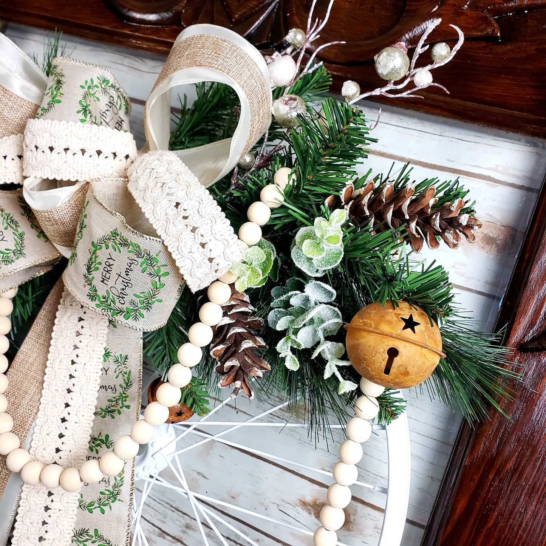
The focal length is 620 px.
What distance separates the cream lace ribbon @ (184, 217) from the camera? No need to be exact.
15 inches
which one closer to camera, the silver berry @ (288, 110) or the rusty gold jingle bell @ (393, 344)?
the rusty gold jingle bell
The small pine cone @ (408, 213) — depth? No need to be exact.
16 inches
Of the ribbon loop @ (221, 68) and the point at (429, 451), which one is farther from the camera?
the point at (429, 451)
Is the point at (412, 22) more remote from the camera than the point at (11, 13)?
no
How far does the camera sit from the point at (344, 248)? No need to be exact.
16 inches
